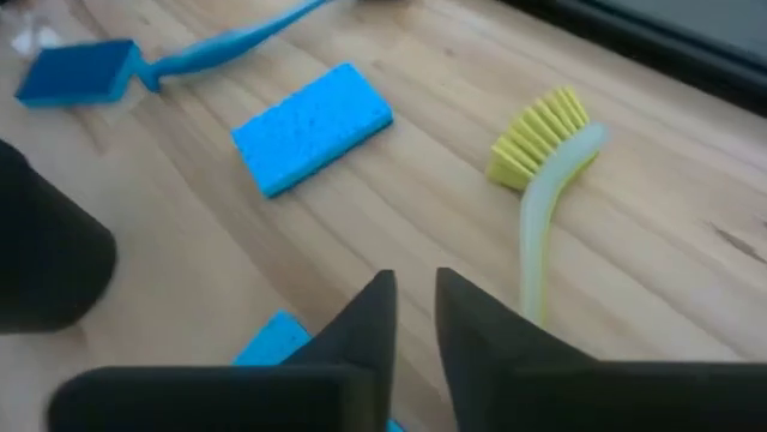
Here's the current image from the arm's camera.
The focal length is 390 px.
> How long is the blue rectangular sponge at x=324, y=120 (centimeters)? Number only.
10.3
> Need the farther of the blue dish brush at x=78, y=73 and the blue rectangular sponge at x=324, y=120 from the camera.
blue dish brush
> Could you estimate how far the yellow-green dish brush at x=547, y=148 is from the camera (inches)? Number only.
8.5
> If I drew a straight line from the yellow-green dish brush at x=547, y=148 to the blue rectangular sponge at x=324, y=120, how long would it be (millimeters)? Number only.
146
